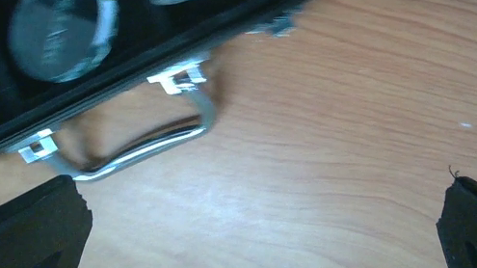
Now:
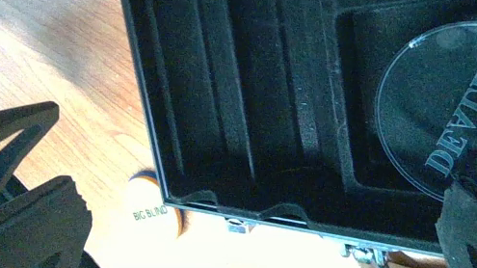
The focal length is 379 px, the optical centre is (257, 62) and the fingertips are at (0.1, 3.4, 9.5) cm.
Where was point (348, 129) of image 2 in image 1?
[4, 65]
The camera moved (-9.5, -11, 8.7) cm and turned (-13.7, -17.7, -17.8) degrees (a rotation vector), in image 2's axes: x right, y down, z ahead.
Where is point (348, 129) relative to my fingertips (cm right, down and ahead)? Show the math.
Same point in image 1: (4, 65)
Lens distortion: small
Corrected for the turn = (4, 65) rotated by (13.7, 17.7, 17.8) degrees = (163, -75)
Disparity in y = -75 − 129 = -204 px
Pixels from centre = -75 − 62 = -137 px
Depth = (focal length × move down − pixels from centre × move ahead) / disparity = (379 × (-11) − (-137) × 8.7) / (-204) = (-4169 − (-1191.9)) / (-204) = -2977.1 / (-204) = 14.6 cm
Right of the camera = (x − centre x) × depth / focal length = (348 − 257) × 14.6 / 379 = 3.5 cm
Down from the camera = (y − centre y) × depth / focal length = (129 − 62) × 14.6 / 379 = 2.6 cm
Offset = (right, down, depth) − fingertips = (3.5, 2.6, 14.6) − (0.1, 3.4, 9.5) = (3.4, -0.8, 5.1) cm
Would closing now pinch that exact spot? no
